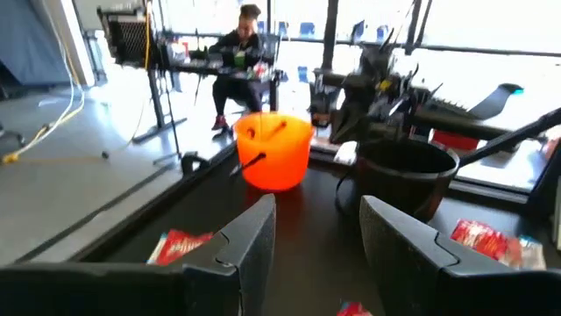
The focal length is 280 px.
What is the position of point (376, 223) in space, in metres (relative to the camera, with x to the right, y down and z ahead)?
(0.028, 0.019, 0.084)

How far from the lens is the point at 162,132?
3030 mm

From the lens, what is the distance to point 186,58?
237.3 cm

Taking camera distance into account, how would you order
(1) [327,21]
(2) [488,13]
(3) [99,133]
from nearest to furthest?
(1) [327,21] → (2) [488,13] → (3) [99,133]

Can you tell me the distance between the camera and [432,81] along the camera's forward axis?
1.011 m

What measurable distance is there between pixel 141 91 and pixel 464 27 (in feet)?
12.737

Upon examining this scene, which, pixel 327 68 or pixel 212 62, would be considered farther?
pixel 212 62

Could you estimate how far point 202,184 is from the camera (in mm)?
663

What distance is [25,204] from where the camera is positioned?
1967 millimetres

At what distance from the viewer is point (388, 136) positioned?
0.512 m

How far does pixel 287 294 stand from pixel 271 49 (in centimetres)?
231.6

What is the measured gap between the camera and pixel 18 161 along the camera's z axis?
2481 mm

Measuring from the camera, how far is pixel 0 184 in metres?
2.173

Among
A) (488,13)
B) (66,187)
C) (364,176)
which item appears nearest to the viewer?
(364,176)

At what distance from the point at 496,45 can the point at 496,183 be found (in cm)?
275.3

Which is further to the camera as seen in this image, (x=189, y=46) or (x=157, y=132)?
(x=157, y=132)

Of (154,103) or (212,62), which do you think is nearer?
(212,62)

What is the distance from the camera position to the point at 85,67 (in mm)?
3889

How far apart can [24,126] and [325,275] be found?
3.986 meters

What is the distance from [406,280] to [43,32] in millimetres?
5046

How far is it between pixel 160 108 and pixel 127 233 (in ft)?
8.967

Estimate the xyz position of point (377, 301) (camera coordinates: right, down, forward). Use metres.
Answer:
(0.136, 0.202, 0.405)

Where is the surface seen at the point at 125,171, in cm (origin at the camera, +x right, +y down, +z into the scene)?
(-131.0, 9.0, 235.3)
